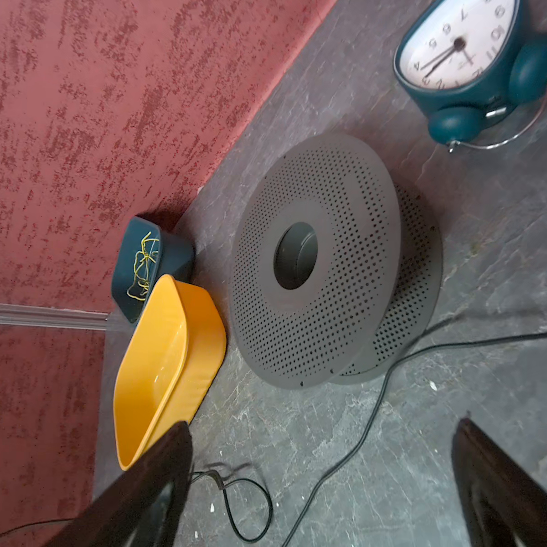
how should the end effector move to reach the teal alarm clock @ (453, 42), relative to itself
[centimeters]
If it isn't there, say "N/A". 9.5 centimeters to the right / 12.0 centimeters up / 18.6 centimeters forward
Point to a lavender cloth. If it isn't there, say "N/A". N/A
